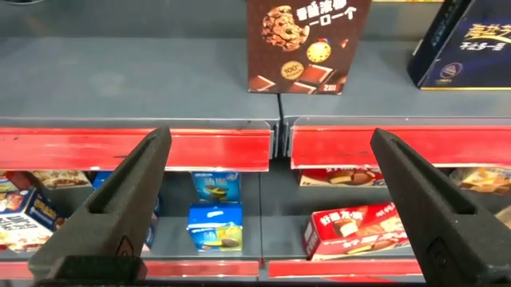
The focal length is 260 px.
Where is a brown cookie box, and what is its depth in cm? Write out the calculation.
Location: (304, 31)
Edge pixels: (247, 47), (355, 47)
Apparent size = 355 − 247 = 108 px
Actual size ≈ 8.3 cm
Depth = focal length × actual size / apparent size = 260 × 8.3 / 108 = 20.0 cm
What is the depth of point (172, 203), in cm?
58.3
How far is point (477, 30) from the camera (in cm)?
20.0
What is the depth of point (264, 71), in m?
0.220
